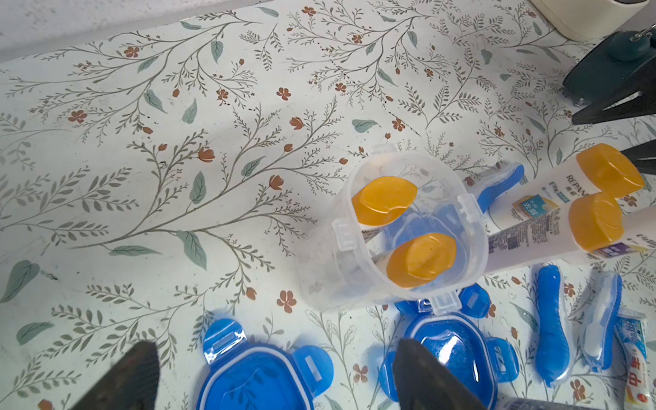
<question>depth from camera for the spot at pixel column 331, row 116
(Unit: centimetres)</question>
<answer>35.5 cm</answer>
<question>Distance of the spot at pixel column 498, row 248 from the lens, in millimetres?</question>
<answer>326 mm</answer>
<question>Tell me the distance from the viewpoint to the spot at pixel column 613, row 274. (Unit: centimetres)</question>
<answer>39.1 cm</answer>
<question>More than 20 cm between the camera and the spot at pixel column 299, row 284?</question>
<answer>yep</answer>
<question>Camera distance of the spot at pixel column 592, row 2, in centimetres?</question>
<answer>53.6 cm</answer>
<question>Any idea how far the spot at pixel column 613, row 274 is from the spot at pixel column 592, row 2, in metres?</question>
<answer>0.408 m</answer>
